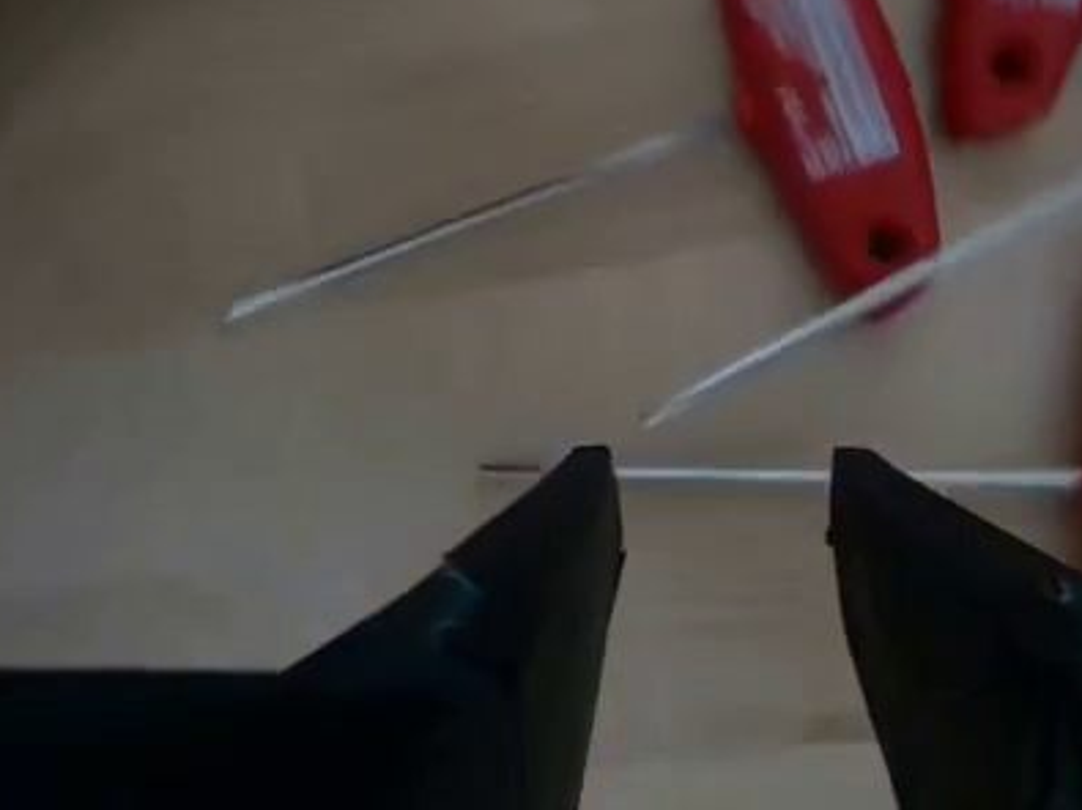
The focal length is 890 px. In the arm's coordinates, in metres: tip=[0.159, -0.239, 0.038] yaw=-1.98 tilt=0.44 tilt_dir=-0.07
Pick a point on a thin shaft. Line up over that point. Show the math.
Thin shaft: at (686, 477)
Going straight down, the gripper lands at: (738, 443)
Gap right in the picture ~ -0.008 m
Gap up in the picture ~ -0.006 m
Picture right, in the arm's axes = (cos(yaw), sin(yaw)) = (cos(-1.98), sin(-1.98)) = (-0.398, -0.917)
Picture up, in the arm's axes = (-sin(yaw), cos(yaw)) = (0.917, -0.398)
Move = gap right * picture right + gap up * picture up = -0.008 * (-0.398, -0.917) + (-0.006) * (0.917, -0.398) = (-0.002, 0.010) m
New position = tip + move = (0.159, -0.239) + (-0.002, 0.010) = (0.157, -0.229) m
Length of the move = sqrt((-0.002)**2 + 0.010**2) = 0.010 m
Already lined up (within 0.02 m)? 0.010 < 0.02, so yes
